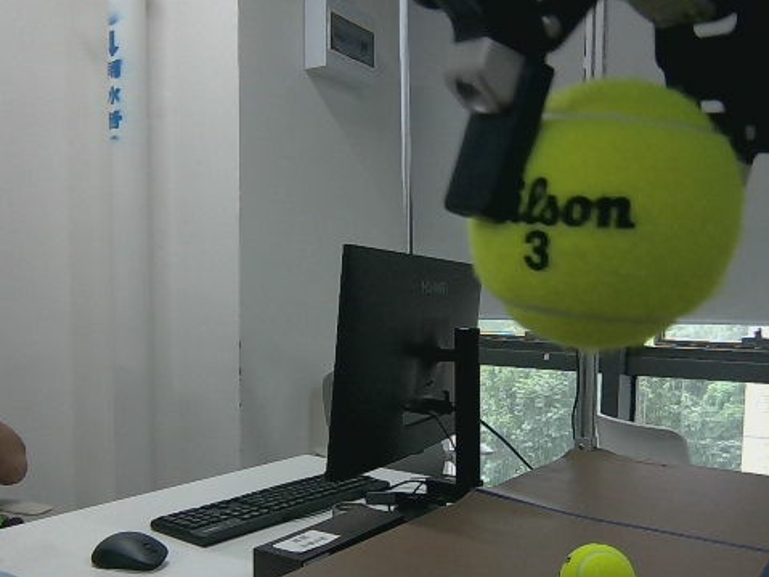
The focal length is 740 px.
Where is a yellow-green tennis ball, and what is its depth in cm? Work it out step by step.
Pixel: (618, 240)
Opposite edges: (541, 335), (692, 100)
Apparent size = sqrt((692 - 541)^2 + (335 - 100)^2) = 279 px
Actual size: about 7.8 cm
Depth = focal length * actual size / apparent size = 740 * 7.8 / 279 = 20.7 cm
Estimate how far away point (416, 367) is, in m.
1.17
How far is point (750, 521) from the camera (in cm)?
95.2
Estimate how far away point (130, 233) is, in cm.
238.4
